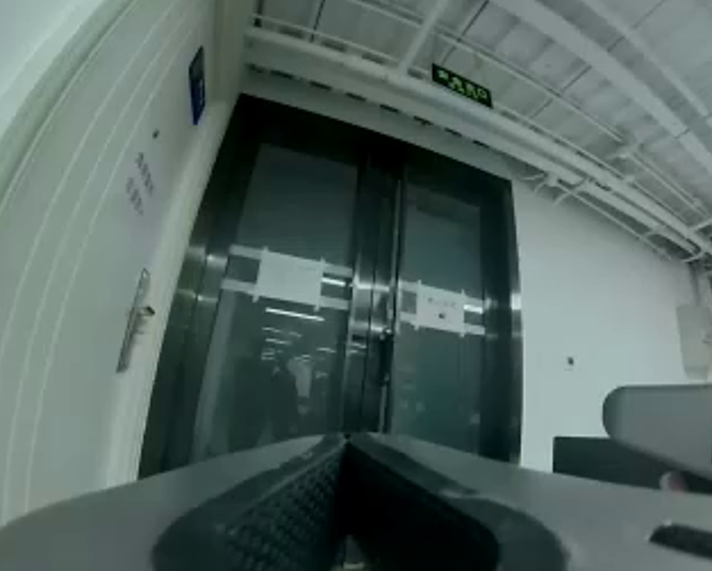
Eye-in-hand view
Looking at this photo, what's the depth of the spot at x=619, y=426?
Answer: 0.12 metres
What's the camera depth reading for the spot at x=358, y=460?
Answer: 0.10 metres
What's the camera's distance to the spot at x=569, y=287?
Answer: 2.16 metres
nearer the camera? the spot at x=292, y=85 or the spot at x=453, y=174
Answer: the spot at x=292, y=85
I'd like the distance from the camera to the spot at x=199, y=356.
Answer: 1.43 metres
